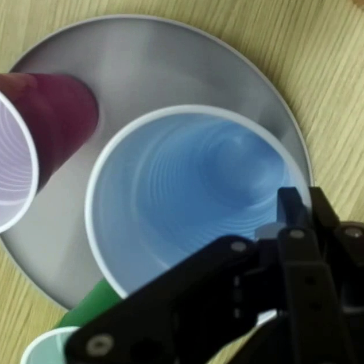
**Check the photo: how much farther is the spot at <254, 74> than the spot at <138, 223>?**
8.6 centimetres

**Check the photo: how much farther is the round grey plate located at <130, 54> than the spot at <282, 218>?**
15.9 centimetres

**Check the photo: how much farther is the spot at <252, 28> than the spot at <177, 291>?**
18.4 centimetres

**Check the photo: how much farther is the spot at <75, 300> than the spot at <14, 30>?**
6.3 centimetres

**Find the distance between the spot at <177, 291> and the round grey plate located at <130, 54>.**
24.1 centimetres

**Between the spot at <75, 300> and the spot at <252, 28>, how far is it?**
27.7 centimetres

